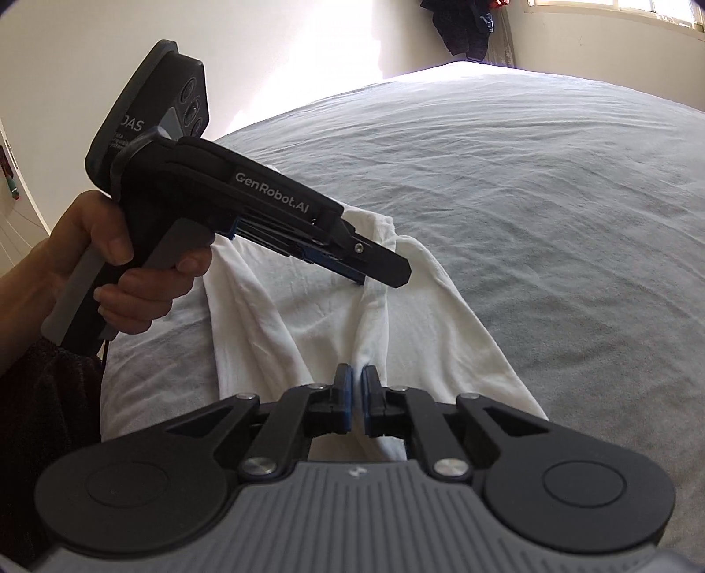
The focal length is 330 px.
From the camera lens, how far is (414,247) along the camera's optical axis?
0.761 feet

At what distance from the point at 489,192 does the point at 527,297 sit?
0.511 ft

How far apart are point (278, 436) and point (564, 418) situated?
13.5 cm

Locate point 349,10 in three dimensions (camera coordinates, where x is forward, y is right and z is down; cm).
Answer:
(151.2, -3.7, -180.0)

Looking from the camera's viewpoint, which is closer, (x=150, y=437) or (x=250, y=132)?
(x=150, y=437)

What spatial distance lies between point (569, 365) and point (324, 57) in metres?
2.09

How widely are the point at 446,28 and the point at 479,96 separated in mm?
1736

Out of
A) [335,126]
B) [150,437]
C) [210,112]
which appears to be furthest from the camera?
[210,112]

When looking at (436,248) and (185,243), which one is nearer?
(185,243)

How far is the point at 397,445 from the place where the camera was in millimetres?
129

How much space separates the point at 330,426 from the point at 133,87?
0.18 m

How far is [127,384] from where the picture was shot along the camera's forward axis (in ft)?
0.70

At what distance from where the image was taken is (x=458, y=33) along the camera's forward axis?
169.0 centimetres

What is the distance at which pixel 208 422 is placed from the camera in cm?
7.7

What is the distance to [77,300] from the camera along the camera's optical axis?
13.8cm

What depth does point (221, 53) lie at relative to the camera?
1277 millimetres

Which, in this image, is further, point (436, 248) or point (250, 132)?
point (250, 132)

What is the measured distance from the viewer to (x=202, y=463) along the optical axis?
5.5cm

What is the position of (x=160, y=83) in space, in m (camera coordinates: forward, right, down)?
(0.122, -0.101, -0.108)

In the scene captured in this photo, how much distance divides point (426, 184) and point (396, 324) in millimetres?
211

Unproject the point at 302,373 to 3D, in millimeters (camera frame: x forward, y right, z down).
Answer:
(170, -28, 43)

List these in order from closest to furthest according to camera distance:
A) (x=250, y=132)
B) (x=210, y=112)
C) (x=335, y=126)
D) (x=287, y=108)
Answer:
(x=335, y=126)
(x=250, y=132)
(x=210, y=112)
(x=287, y=108)

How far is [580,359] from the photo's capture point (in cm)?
14.7
